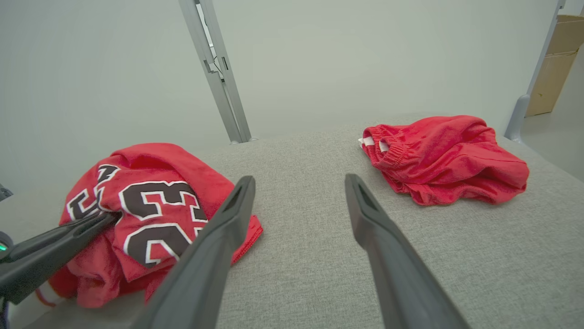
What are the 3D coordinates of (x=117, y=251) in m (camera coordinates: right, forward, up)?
(-0.131, 0.165, -0.065)

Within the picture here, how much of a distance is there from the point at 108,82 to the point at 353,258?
815 mm

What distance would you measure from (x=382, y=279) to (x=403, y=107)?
775 millimetres

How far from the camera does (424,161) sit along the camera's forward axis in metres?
0.249

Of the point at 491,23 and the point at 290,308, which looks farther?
the point at 491,23

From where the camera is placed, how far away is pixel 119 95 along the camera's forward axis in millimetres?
673

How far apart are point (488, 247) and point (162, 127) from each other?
0.831 m

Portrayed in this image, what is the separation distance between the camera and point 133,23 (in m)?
0.577

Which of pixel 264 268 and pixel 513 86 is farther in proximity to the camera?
pixel 513 86

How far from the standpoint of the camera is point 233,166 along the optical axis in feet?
1.251

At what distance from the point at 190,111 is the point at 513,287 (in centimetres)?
78.0

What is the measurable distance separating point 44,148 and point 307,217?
1024 mm

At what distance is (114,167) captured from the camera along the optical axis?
0.204 m

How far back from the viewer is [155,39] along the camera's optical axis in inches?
23.64

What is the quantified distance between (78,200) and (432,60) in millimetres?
828

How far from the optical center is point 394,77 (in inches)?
26.81

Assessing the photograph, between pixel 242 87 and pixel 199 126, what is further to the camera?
pixel 199 126

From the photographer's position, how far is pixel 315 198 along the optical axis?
0.929ft

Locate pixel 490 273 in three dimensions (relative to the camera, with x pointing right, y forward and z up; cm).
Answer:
(16.4, 18.1, -9.1)

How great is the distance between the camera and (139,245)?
16.4 centimetres

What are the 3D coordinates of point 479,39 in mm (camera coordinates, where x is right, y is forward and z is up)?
(535, 626, 357)

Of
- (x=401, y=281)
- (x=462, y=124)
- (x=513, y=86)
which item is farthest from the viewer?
(x=513, y=86)

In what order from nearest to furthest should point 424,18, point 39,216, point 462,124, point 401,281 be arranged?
point 401,281 → point 462,124 → point 39,216 → point 424,18
